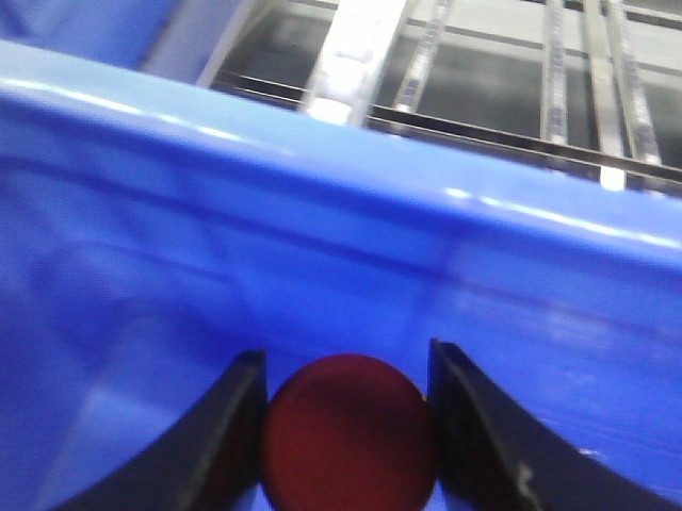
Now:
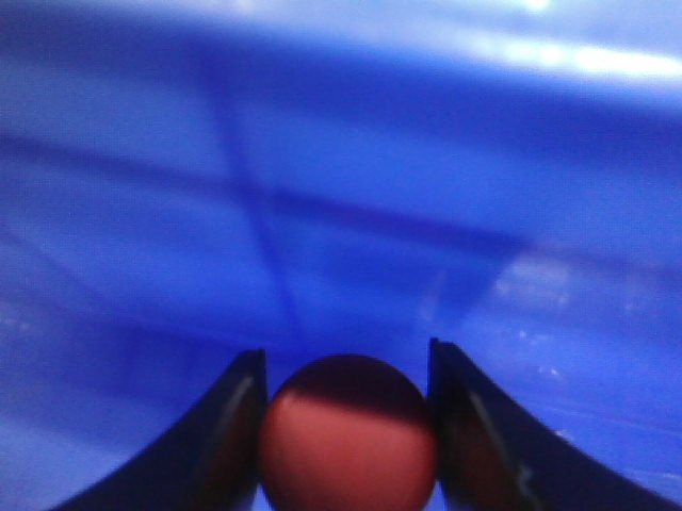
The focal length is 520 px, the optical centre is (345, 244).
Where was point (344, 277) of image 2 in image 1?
[481, 334]
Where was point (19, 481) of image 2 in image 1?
hidden
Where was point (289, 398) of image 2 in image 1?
moved
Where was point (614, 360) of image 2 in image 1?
[653, 401]
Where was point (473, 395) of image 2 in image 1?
on the gripper
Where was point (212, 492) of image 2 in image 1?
on the gripper
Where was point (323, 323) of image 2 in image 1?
hidden
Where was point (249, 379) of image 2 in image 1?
on the gripper
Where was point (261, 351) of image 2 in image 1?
on the gripper
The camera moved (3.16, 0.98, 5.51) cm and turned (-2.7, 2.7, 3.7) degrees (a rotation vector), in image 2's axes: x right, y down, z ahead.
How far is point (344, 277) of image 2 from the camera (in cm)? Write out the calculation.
In image 1: (481, 334)
Lens distortion: small
Without the rotation = (481, 334) rotated by (2.7, -2.7, -3.7) degrees = (459, 300)
Shift in x = 459 - 344 = 115 px
Pixels from centre = 459 - 345 = 114 px
Depth = (focal length × move right - pixels from centre × move ahead) / shift = (520 × 3.16 - 114 × 5.51) / 115 = (1643.2 - 628.14) / 115 = 1015.06 / 115 = 8.8 cm
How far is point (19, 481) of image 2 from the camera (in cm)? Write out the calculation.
In image 1: hidden, so can't triangulate
Estimated depth ≈ 16.5 cm
